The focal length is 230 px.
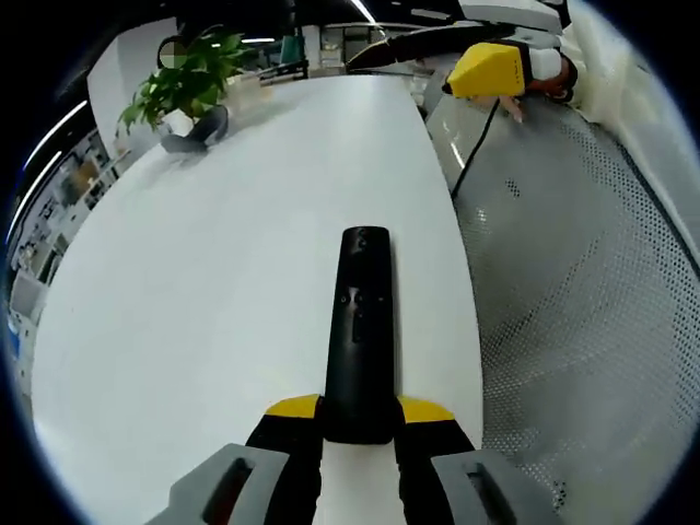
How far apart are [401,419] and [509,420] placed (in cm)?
9.7

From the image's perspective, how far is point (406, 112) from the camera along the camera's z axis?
0.412 m

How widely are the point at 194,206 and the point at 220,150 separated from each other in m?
0.194

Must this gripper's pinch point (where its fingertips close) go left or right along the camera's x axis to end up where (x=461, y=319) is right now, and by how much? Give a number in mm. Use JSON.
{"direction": "right", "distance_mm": 73}

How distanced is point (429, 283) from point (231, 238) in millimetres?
188

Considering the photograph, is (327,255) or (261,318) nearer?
(261,318)

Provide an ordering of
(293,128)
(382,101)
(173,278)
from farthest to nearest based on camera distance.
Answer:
(382,101), (293,128), (173,278)

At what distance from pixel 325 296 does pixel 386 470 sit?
125 millimetres

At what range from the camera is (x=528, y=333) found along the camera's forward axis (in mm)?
134

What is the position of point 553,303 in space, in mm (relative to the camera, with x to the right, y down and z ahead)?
(137, 16, 122)

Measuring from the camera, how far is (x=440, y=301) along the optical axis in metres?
0.161

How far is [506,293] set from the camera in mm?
159

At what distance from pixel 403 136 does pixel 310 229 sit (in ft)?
0.830

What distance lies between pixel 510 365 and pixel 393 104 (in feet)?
1.968

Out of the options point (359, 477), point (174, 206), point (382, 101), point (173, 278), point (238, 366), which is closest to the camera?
point (359, 477)

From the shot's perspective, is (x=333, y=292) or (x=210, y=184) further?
(x=210, y=184)

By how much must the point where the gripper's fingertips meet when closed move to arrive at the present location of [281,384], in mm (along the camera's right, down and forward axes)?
(-49, 16, 7)

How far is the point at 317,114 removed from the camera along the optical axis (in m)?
0.408

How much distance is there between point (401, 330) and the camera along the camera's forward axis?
15.0 cm

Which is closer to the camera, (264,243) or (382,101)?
(264,243)

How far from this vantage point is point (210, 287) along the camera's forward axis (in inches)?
6.71

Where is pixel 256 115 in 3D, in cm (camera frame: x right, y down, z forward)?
(-26.0, -40.9, 41.8)

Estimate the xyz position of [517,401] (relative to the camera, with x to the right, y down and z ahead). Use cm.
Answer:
(10.9, 8.4, 11.8)

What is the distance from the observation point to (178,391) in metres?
0.120

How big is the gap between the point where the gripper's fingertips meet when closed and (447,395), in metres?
0.060

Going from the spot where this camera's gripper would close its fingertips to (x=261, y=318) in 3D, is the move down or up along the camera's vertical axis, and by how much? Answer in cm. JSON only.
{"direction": "up", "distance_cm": 2.3}

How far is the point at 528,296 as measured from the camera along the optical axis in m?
0.142
